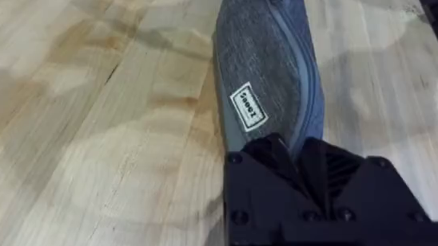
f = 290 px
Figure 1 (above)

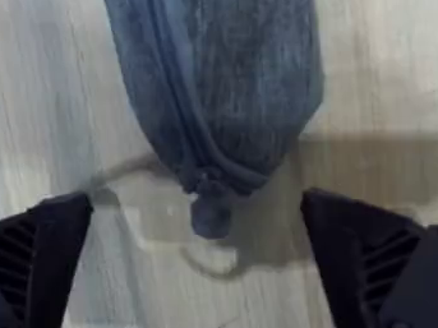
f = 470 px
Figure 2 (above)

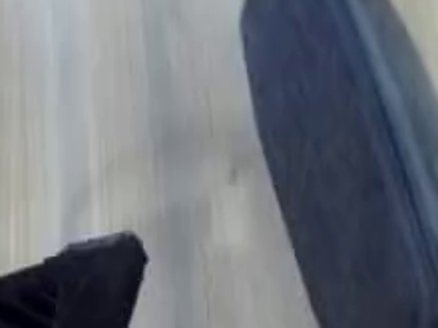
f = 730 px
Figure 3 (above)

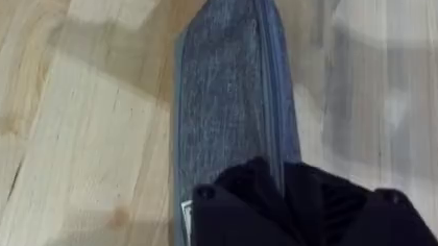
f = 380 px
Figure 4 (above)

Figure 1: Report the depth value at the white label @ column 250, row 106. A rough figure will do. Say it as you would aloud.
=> twenty-two centimetres
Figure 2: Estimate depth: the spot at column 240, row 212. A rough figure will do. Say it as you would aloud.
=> twenty-three centimetres
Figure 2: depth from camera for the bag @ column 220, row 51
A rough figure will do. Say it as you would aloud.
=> fourteen centimetres
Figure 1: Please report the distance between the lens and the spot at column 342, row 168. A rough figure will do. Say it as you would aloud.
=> thirteen centimetres
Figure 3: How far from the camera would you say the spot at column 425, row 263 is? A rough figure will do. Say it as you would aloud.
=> twenty-six centimetres
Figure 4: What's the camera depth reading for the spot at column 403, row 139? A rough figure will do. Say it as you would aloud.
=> thirty-one centimetres
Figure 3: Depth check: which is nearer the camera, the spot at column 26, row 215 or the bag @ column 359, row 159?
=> the bag @ column 359, row 159
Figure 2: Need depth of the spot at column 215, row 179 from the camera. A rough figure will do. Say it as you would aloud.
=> seventeen centimetres
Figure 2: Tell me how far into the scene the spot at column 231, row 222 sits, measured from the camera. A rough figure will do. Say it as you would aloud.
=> twenty-three centimetres
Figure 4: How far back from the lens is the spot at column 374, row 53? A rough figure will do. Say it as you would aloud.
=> thirty-four centimetres
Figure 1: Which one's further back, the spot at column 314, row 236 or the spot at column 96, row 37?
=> the spot at column 96, row 37
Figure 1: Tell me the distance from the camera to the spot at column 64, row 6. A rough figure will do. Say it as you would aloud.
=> thirty-four centimetres
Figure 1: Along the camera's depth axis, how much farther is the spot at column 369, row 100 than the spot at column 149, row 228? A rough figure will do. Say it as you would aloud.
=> ten centimetres
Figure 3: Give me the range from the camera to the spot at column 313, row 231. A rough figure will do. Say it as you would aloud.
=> thirty-two centimetres
